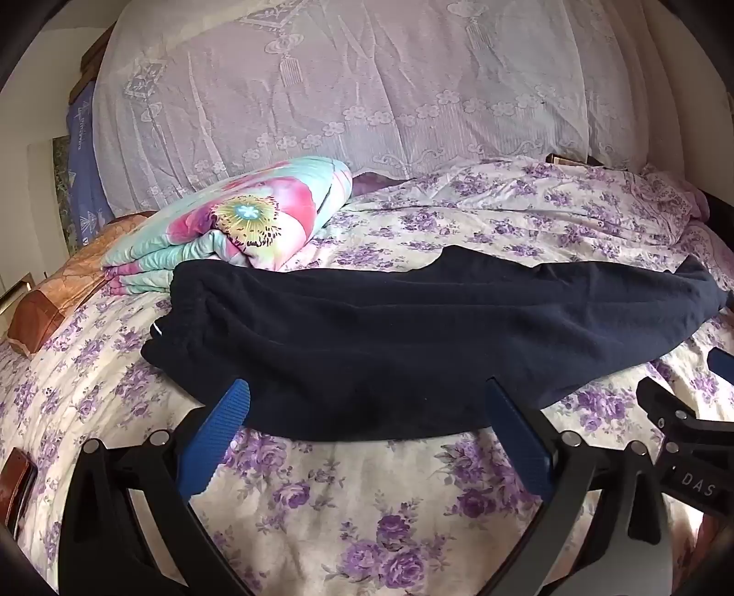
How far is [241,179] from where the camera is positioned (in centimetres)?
48.8

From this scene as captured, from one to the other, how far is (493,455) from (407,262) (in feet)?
0.898

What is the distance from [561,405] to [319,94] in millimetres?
706

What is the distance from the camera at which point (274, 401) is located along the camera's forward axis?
0.536 feet

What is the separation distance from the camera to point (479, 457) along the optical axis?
0.135 m

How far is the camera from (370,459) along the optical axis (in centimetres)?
14.7

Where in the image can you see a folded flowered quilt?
(238, 225)

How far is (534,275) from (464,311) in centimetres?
10.3

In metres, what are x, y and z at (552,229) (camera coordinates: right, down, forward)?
(0.326, -0.122, 0.399)

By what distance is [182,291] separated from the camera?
0.771 ft

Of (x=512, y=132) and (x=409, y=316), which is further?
(x=512, y=132)

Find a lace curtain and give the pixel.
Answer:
[343, 83]

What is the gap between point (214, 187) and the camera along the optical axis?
53.3cm

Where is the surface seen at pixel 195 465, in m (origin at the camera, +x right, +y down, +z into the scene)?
(-0.049, 0.048, 0.061)

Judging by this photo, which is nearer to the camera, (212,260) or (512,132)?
(212,260)

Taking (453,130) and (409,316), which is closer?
(409,316)

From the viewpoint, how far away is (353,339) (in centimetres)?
21.0

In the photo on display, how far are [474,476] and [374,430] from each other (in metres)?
0.064

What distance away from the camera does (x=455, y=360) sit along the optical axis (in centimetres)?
16.0

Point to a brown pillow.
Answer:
(50, 298)
